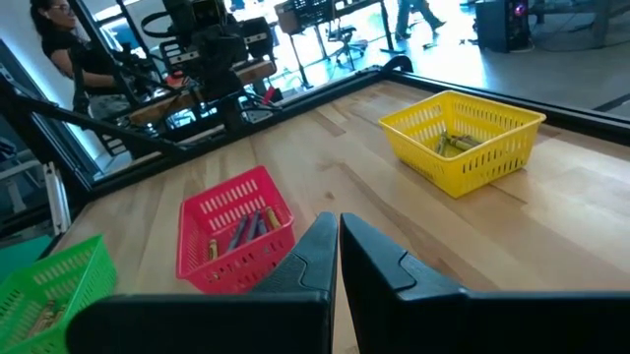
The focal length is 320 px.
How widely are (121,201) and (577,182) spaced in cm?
70.7

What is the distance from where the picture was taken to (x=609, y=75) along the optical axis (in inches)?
82.15

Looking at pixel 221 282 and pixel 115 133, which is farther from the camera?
pixel 115 133

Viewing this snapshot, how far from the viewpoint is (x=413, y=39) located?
434.3 centimetres

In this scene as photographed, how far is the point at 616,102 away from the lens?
5.843ft

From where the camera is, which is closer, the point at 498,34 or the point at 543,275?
the point at 543,275

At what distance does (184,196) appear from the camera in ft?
1.81

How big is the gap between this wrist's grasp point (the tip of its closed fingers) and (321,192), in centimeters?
31.1

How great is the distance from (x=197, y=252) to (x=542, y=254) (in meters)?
0.32

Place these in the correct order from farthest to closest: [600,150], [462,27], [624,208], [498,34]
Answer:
[462,27] > [498,34] > [600,150] > [624,208]

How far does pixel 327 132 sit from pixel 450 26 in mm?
4329

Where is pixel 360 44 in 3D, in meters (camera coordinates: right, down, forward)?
(0.639, -1.771, 4.278)

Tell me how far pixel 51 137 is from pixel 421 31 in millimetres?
4756

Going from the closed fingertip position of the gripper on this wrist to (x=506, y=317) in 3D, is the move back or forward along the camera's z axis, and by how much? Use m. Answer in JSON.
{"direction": "back", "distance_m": 0.074}

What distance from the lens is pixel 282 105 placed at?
0.76m

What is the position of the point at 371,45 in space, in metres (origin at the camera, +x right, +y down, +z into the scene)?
(0.815, -1.829, 4.452)

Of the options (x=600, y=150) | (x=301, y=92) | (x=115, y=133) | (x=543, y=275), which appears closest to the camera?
(x=543, y=275)

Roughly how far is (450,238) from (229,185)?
0.856 ft

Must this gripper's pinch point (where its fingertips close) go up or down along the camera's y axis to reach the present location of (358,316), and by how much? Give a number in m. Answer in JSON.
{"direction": "down", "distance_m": 0.017}

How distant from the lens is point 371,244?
80 millimetres

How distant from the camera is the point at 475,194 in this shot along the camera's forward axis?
0.32 meters

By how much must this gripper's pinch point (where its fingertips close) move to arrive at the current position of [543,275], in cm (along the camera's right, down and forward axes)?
(15.7, 5.3, 12.1)

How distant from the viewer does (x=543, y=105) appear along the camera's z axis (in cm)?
39.5

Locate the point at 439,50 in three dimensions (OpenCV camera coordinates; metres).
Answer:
(1.526, -1.526, 3.847)

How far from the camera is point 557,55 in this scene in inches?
103.51

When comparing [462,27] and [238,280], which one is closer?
[238,280]

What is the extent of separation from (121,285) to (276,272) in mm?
405
